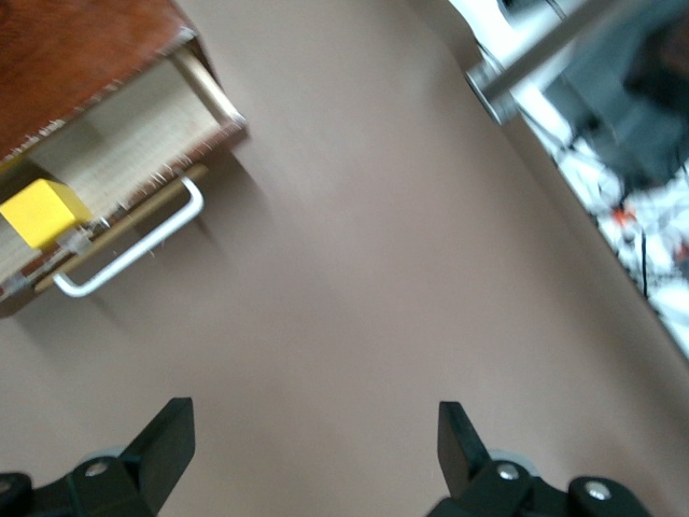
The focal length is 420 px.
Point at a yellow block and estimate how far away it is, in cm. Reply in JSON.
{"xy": [40, 211], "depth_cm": 39.1}
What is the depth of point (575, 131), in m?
0.64
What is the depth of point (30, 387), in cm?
54.8
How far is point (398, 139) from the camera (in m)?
0.61
